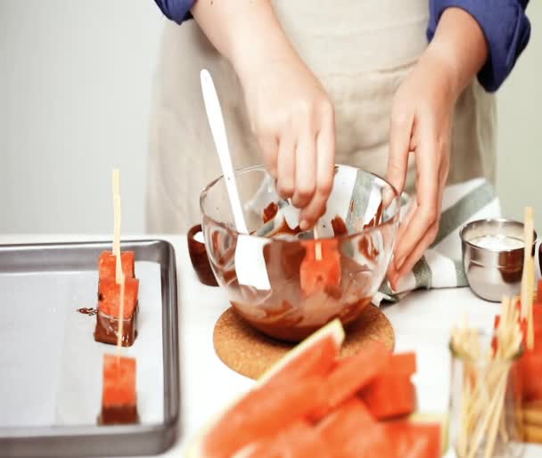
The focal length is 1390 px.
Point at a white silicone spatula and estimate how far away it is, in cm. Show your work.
Position in the image: (244, 241)
Endpoints: (203, 69), (257, 288)
Apparent span = sqrt((257 - 203)**2 + (288 - 69)**2) = 226 px
Actual span ~ 23.5 cm
Depth = focal length * actual span / apparent span = 1390 * 23.5 / 226 = 144.5 cm
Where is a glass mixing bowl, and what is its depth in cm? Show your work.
Position in the image: (296, 258)
Endpoints: (210, 260), (394, 241)
Apparent span = sqrt((394 - 210)**2 + (260 - 241)**2) = 185 px
Actual span ~ 19.4 cm
Depth = focal length * actual span / apparent span = 1390 * 19.4 / 185 = 145.8 cm
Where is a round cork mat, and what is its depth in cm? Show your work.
Position in the image: (270, 350)
Endpoints: (215, 348), (391, 331)
Apparent span = sqrt((391 - 215)**2 + (348 - 331)**2) = 177 px
Actual span ~ 19.2 cm
Depth = focal length * actual span / apparent span = 1390 * 19.2 / 177 = 150.8 cm
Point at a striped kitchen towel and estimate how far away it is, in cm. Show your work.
Position in the image: (447, 240)
Endpoints: (377, 305), (488, 182)
Apparent span = sqrt((488 - 377)**2 + (305 - 182)**2) = 166 px
Actual span ~ 20.2 cm
Depth = focal length * actual span / apparent span = 1390 * 20.2 / 166 = 169.1 cm
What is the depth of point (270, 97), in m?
1.507
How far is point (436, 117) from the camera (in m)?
1.600
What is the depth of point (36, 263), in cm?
164.9
